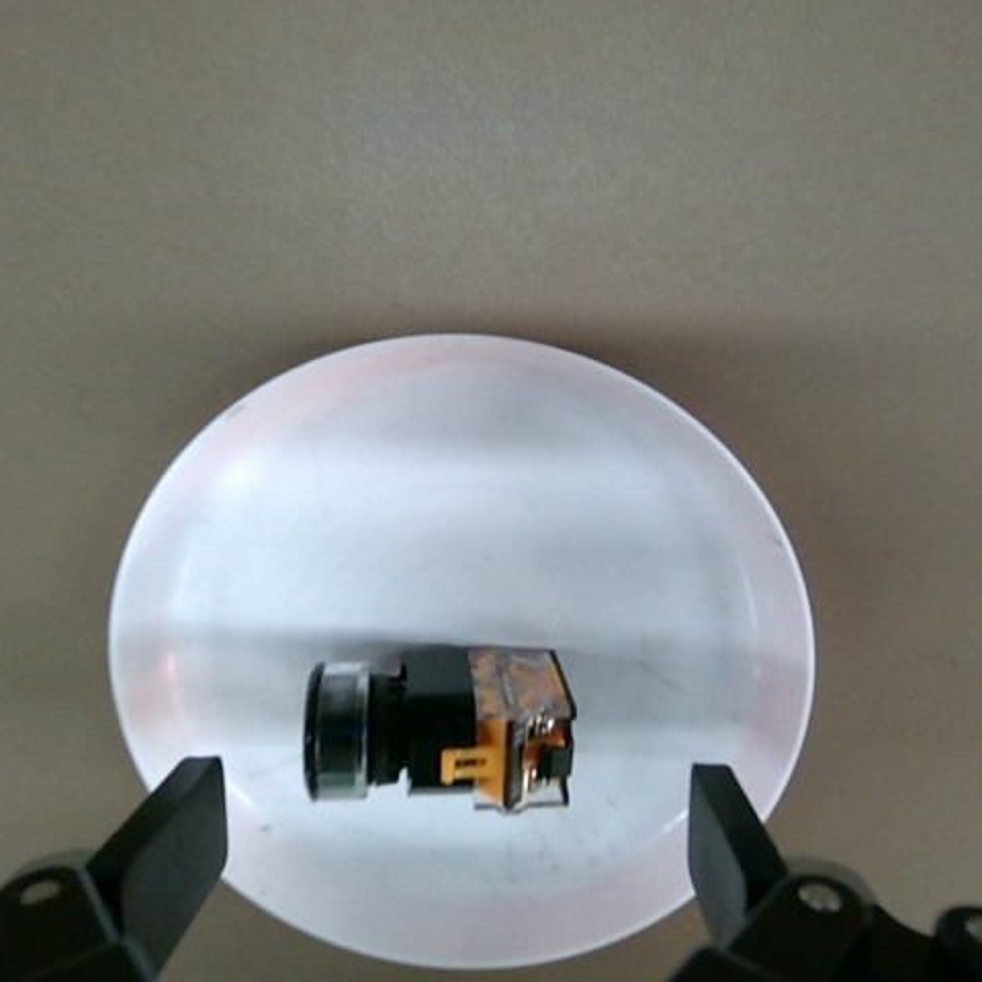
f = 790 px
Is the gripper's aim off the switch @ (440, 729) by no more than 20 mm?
Yes.
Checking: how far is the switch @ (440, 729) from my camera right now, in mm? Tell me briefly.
192 mm or so.
